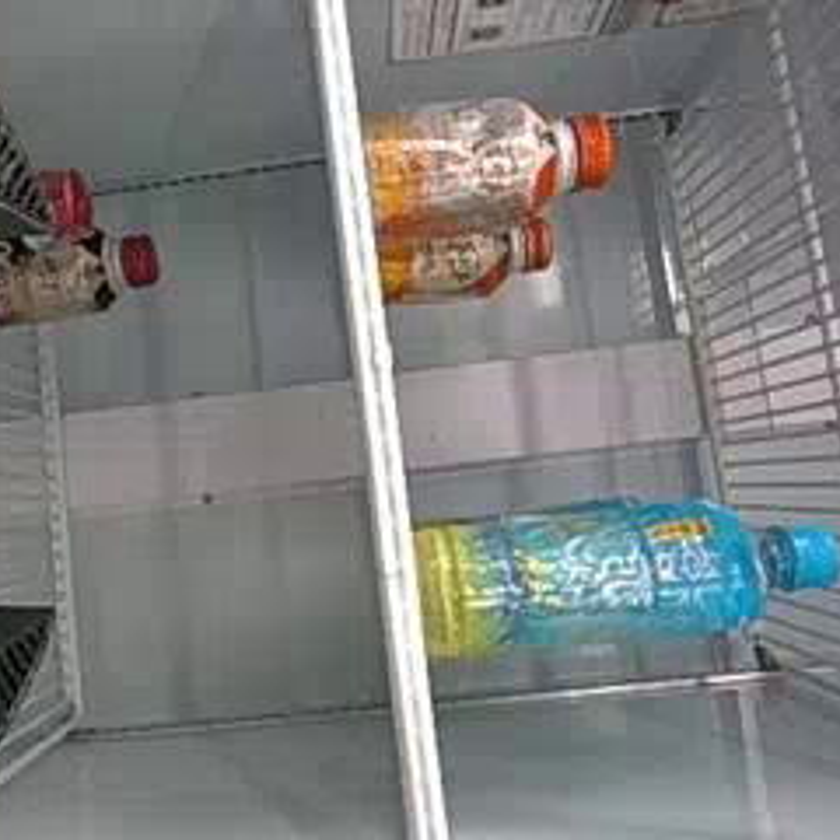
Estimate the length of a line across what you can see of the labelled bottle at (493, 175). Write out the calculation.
True size ≈ 6.2 cm
Edges: (486, 102), (499, 227)
Apparent size = √((499 − 486)² + (227 − 102)²) = 126 px
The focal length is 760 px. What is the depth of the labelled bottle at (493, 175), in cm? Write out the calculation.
Depth = focal length × true size ÷ apparent size = 760 × 6.2 ÷ 126 = 37.4 cm
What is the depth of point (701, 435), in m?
0.626
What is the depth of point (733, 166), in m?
0.589
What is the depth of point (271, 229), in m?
0.682
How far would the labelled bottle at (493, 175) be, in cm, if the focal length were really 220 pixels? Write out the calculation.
Depth = focal length × true size ÷ apparent size = 220 × 6.2 ÷ 126 = 10.8 cm
